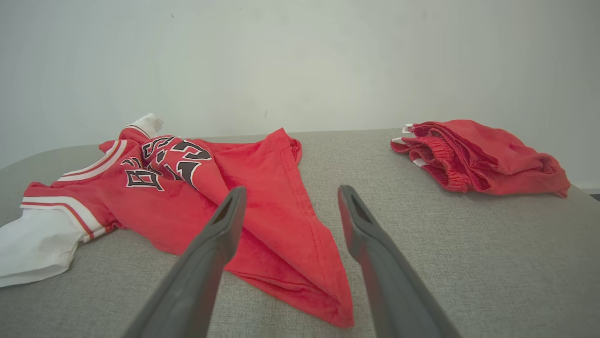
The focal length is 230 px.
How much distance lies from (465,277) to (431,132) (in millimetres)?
189

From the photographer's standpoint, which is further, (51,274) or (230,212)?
(51,274)

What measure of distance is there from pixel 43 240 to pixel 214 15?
555mm

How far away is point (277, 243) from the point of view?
7.37 inches

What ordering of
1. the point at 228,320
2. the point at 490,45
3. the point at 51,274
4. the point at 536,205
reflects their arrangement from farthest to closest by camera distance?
the point at 490,45 → the point at 536,205 → the point at 51,274 → the point at 228,320

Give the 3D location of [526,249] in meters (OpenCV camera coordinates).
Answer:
(0.205, 0.056, 0.198)

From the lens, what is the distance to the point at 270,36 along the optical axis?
54.1 centimetres

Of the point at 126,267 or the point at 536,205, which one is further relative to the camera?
the point at 536,205

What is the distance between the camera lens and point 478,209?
0.788 ft

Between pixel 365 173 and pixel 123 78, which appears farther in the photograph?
pixel 123 78

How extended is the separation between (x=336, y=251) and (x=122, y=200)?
0.242 metres

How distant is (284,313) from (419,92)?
62.2 cm

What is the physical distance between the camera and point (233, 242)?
0.089m

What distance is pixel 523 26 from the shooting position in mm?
490

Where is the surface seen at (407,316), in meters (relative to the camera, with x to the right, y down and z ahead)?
(0.027, 0.032, 0.057)

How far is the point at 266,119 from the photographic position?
63.9 centimetres

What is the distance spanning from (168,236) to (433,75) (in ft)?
2.160

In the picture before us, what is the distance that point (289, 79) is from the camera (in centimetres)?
58.6

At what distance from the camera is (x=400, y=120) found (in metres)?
0.619

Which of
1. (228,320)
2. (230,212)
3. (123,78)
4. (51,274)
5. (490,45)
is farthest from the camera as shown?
(123,78)

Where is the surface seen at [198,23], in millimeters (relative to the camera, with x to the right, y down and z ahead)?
(-241, -391, 534)

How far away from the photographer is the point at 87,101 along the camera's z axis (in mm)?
635

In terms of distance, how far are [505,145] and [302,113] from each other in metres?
0.448
